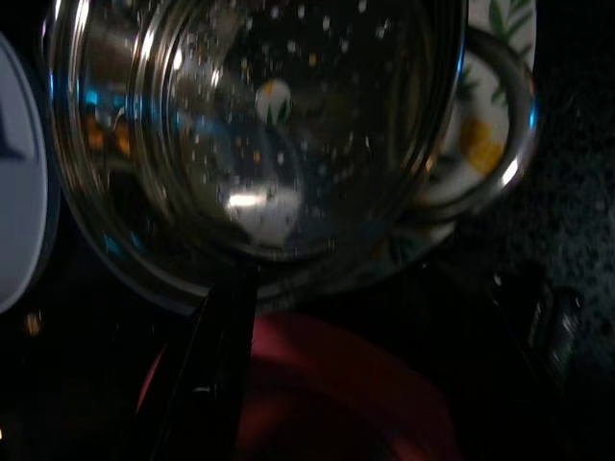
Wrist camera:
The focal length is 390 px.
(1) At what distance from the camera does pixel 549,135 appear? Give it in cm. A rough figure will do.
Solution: 14
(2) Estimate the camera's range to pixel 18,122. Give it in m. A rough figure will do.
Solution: 0.25
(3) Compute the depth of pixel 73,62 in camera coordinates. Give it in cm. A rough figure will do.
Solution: 19
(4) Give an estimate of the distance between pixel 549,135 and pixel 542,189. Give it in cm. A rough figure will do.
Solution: 2
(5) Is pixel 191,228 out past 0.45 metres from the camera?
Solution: No
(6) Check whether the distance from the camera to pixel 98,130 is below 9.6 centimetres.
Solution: No
